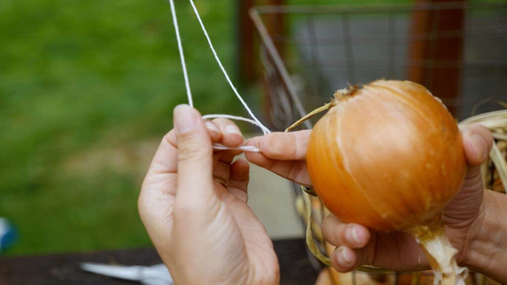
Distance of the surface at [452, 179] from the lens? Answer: That's 0.429 meters.
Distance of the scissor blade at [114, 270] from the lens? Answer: That's 0.659 meters.
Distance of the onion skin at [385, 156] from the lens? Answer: That's 0.420 meters.
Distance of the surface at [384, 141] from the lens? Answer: That's 0.421 meters.
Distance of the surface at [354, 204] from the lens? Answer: That's 0.435 meters.
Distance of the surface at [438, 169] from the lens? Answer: That's 0.421 meters.
